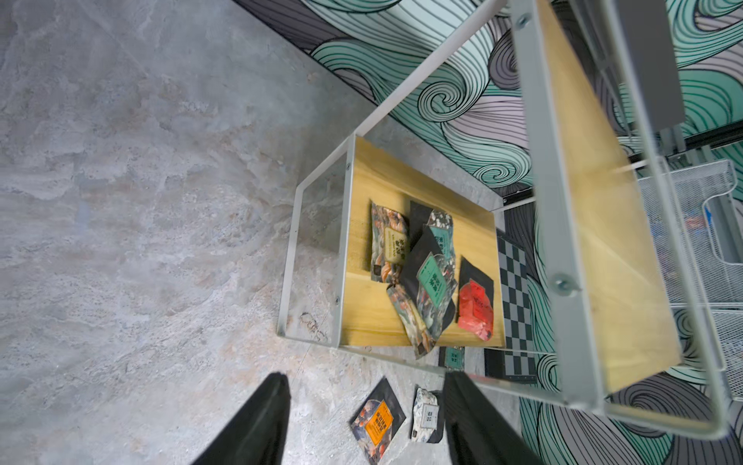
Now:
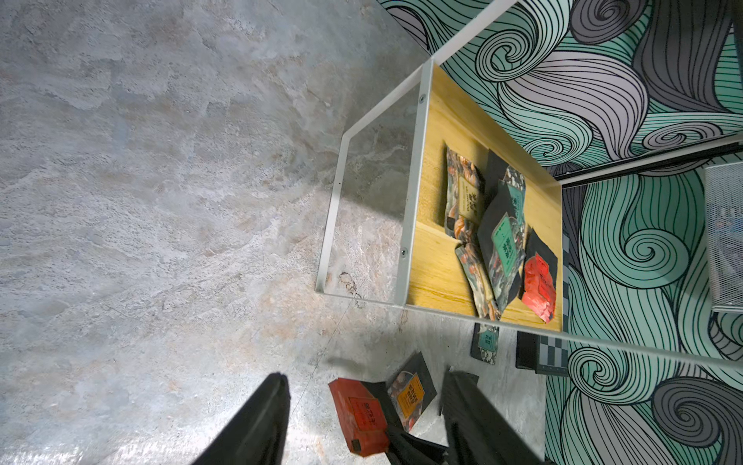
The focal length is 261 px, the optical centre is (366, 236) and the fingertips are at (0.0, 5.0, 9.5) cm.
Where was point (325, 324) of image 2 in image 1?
[288, 364]
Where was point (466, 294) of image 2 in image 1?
[400, 327]
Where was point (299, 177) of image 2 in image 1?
[256, 231]
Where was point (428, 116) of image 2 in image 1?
[353, 181]
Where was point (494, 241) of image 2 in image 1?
[420, 278]
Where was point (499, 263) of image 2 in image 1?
[427, 297]
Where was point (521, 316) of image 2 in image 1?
[460, 338]
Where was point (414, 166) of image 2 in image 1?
[343, 226]
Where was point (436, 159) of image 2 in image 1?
[363, 215]
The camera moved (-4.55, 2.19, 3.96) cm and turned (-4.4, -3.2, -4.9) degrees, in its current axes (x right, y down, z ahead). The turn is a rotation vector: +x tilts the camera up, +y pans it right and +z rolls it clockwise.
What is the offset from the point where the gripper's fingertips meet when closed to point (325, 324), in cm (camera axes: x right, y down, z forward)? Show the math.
Same point in image 1: (288, 364)
Lens distortion: small
Corrected for the turn = (288, 364) rotated by (4.4, 3.2, 4.9) degrees = (297, 332)
Shift in x = 297 - 325 = -28 px
Pixels from centre = 297 - 366 = -69 px
Depth = (focal length * move right - pixels from centre * move ahead) / shift = (261 * (-4.55) - (-69) * 3.96) / (-28) = (-1187.55 - (-273.24)) / (-28) = -914.31 / (-28) = 32.7 cm
Right of the camera ~ -5.2 cm
Down from the camera ~ 10.3 cm
From the fingertips = (right, down, depth) - fingertips = (-5.2, 10.3, 32.7) - (0.0, 5.0, 9.5) = (-5.2, 5.3, 23.2) cm
Would the fingertips close on that exact spot? no
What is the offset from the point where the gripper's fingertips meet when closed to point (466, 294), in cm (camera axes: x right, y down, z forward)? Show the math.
Same point in image 1: (400, 327)
Lens distortion: small
Corrected for the turn = (400, 327) rotated by (4.4, 3.2, 4.9) degrees = (407, 309)
Shift in x = 407 - 466 = -59 px
Pixels from centre = 407 - 366 = 41 px
Depth = (focal length * move right - pixels from centre * move ahead) / shift = (261 * (-4.55) - 41 * 3.96) / (-59) = (-1187.55 - 162.36) / (-59) = -1349.91 / (-59) = 22.9 cm
Right of the camera ~ 8.8 cm
Down from the camera ~ 4.7 cm
From the fingertips = (right, down, depth) - fingertips = (8.8, 4.7, 22.9) - (0.0, 5.0, 9.5) = (8.8, -0.3, 13.4) cm
Would the fingertips close on that exact spot? no
